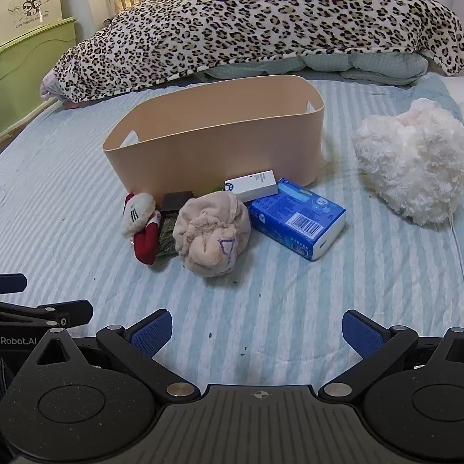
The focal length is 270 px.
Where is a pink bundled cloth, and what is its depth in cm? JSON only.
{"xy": [211, 231], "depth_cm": 25.6}
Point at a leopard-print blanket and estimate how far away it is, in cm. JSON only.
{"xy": [158, 41], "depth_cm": 57.2}
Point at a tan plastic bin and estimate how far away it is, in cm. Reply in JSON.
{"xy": [201, 136], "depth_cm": 27.1}
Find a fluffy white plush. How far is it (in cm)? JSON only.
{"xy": [414, 158], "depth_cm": 26.2}
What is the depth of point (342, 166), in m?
0.377
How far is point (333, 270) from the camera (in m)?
0.279
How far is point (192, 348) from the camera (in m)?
0.242
